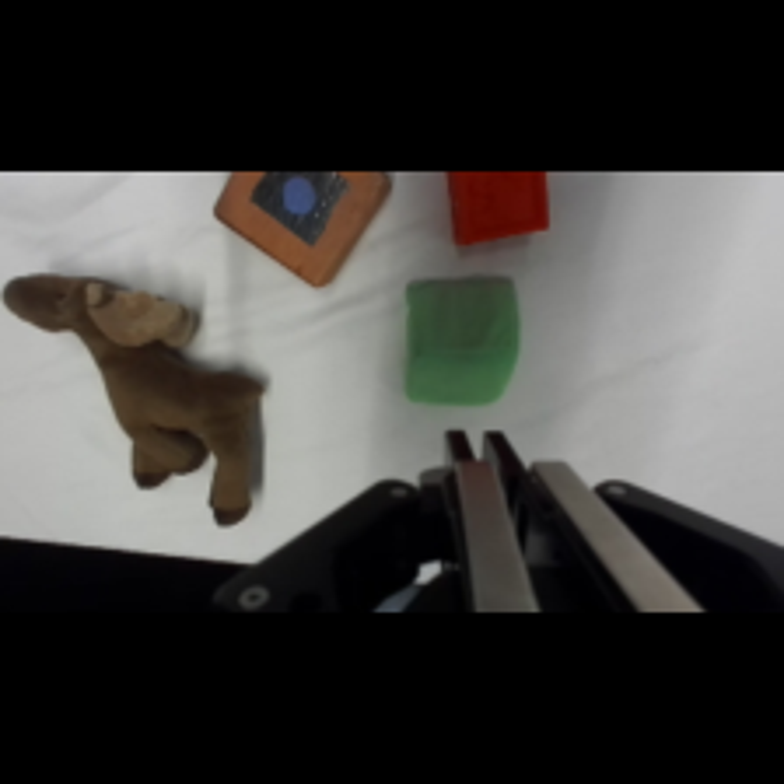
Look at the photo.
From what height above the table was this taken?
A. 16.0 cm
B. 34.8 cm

B

